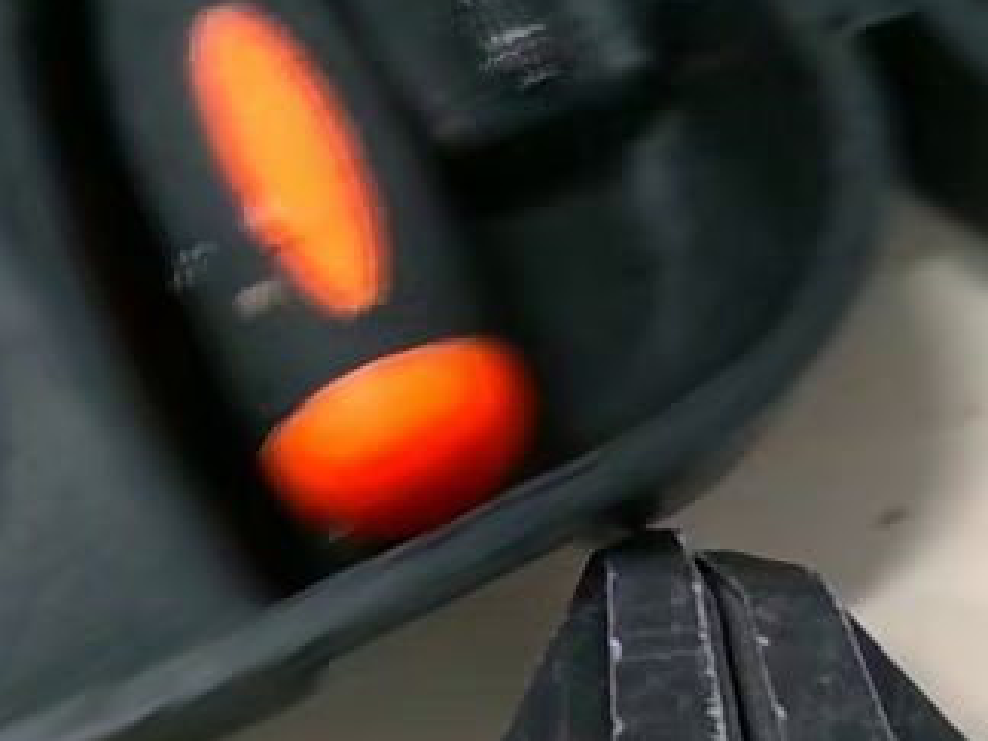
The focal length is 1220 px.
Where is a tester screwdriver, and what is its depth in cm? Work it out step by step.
Position in the image: (294, 199)
Endpoints: (148, 210), (389, 99)
Size in the image = sqrt((389 - 148)**2 + (210 - 99)**2) = 265 px
Actual size ~ 2.4 cm
Distance from the camera = focal length * actual size / size in the image = 1220 * 2.4 / 265 = 11.0 cm
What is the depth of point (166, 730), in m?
0.089
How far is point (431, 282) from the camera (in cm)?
10.5
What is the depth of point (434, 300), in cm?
10.4
